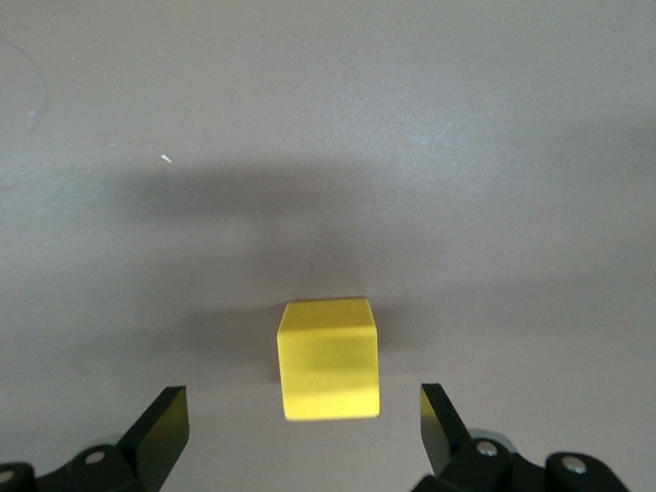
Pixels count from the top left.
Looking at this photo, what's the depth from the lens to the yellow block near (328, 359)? ~19.8 cm.
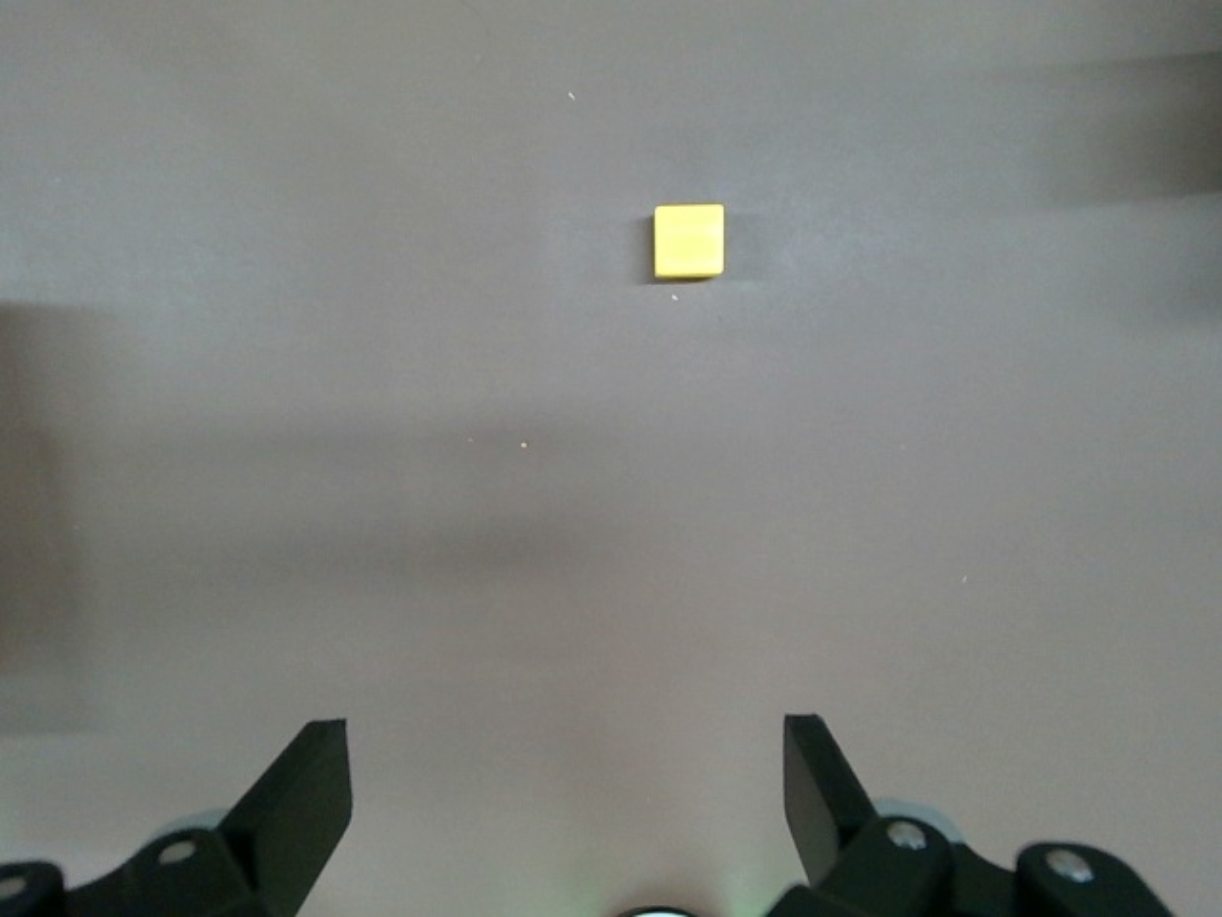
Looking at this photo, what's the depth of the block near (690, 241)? ~54.1 cm.
